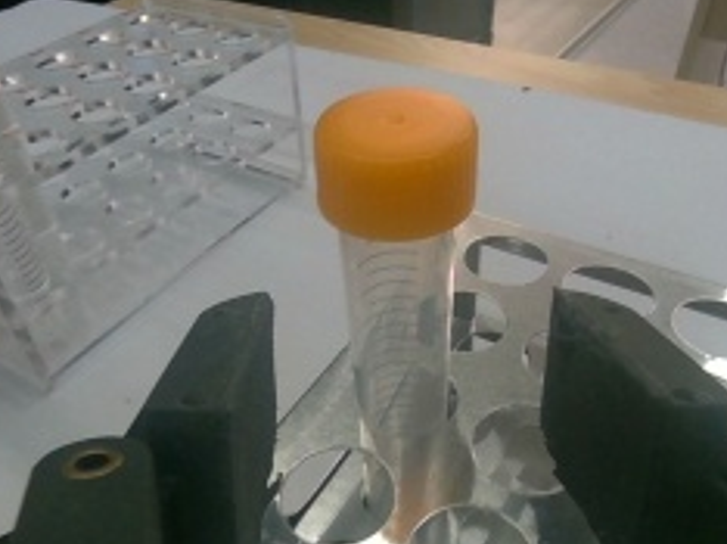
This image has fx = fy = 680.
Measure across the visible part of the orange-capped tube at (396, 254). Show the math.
Real size ≈ 6.5 cm
Opposite edges: (396, 88), (396, 542)
Apparent size = 542 - 88 = 454 px
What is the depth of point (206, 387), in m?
0.077
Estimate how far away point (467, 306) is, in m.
0.142
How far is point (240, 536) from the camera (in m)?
0.079
